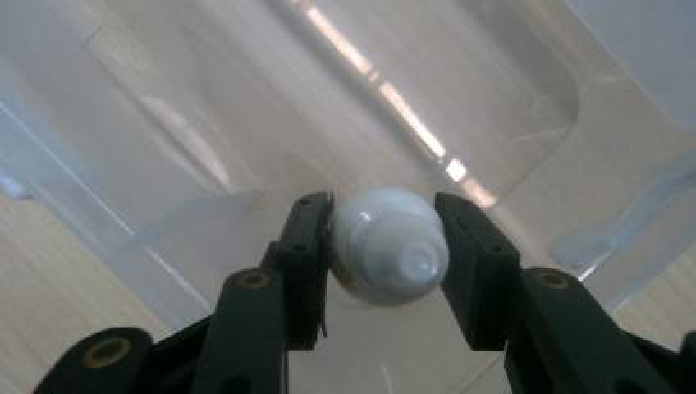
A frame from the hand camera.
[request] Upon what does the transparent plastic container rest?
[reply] The transparent plastic container rests on a surface with a light wood grain.
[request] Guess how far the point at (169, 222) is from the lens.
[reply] approximately 19.6 cm
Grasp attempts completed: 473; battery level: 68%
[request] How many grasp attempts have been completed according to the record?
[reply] 473 grasp attempts
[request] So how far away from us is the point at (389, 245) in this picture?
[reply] approximately 7.6 cm
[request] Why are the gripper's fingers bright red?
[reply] The gripper's fingers are not bright red; they are black.
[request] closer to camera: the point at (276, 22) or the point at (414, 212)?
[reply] the point at (414, 212)
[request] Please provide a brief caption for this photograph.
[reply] Robotic gripper holding a white-topped object above a clear container
